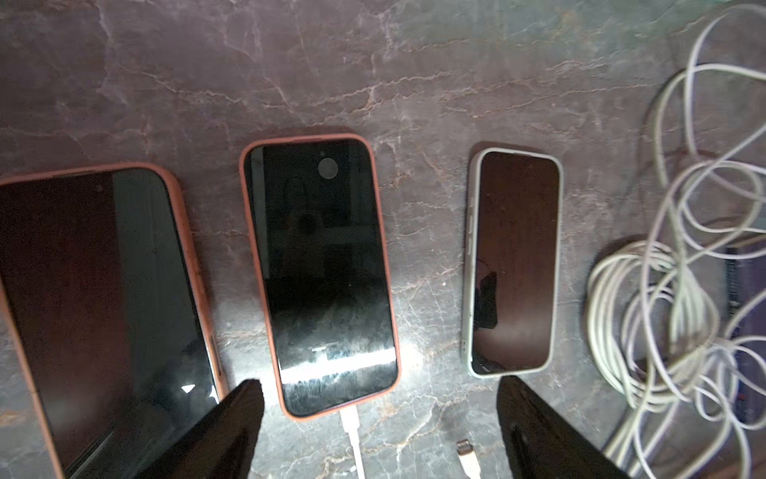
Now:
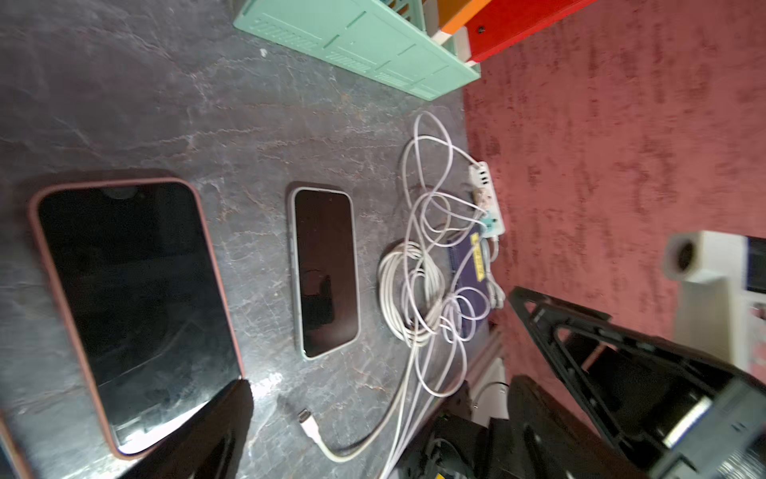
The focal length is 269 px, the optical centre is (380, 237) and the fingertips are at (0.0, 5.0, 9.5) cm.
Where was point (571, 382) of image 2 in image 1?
out of view
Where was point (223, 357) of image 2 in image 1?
[382, 344]
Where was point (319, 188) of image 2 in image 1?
[516, 150]
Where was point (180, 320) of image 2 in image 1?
[345, 293]
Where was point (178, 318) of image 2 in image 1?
[343, 291]
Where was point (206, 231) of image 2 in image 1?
[378, 198]
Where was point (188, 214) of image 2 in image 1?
[364, 178]
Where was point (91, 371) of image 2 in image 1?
[271, 322]
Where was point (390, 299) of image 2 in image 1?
[606, 325]
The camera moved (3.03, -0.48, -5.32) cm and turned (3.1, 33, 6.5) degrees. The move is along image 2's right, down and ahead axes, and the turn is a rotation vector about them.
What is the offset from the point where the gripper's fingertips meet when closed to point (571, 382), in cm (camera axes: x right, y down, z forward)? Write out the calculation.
Match in image 1: out of view, so can't triangulate
Depth ~ 15.2 cm
Right of the camera ~ 10.9 cm
Down from the camera ~ 7.7 cm
From the fingertips = (right, down, depth) - fingertips = (10.9, 7.7, 15.2) - (0.0, 5.0, 9.5) = (10.9, 2.7, 5.7) cm
Is that point where the fingertips would close? no
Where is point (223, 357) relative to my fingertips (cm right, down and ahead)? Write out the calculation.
Match in image 1: (382, 344)
Lens distortion: small
With the camera's turn undone = (382, 344) rotated by (-3.1, -33, -6.5) degrees = (223, 391)
Parallax in y = 391 - 357 = 34 px
Pixels from centre = 391 - 237 = 154 px
Depth = (focal length * move down - pixels from centre * move ahead) / parallax = (269 * (-0.48) - 154 * (-5.32)) / 34 = (-129.12 - (-819.28)) / 34 = 690.16 / 34 = 20.3 cm
Right of the camera ~ -11.8 cm
Down from the camera ~ 8.5 cm
From the fingertips = (right, down, depth) - fingertips = (-11.8, 8.5, 20.3) - (0.0, 5.0, 9.5) = (-11.8, 3.5, 10.8) cm
Is that point where the fingertips would close? no
